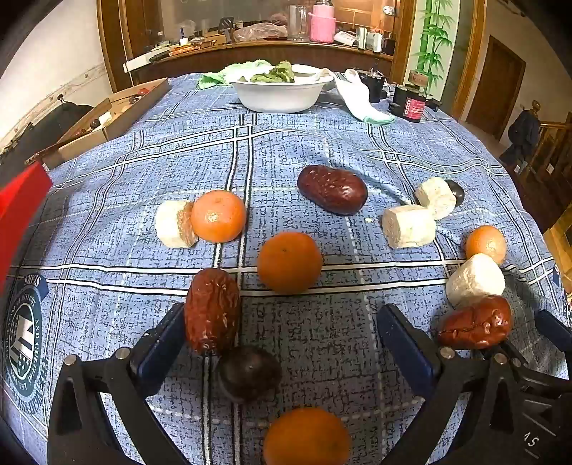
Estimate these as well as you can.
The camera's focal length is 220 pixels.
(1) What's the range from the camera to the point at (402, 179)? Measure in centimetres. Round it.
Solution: 18 centimetres
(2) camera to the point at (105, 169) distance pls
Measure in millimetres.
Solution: 199 millimetres
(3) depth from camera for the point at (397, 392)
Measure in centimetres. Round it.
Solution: 8 centimetres
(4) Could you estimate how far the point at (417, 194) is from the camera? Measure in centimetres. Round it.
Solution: 15 centimetres
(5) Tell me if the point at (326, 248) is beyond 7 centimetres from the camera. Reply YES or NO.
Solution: YES
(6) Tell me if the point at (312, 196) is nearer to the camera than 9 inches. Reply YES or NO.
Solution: YES
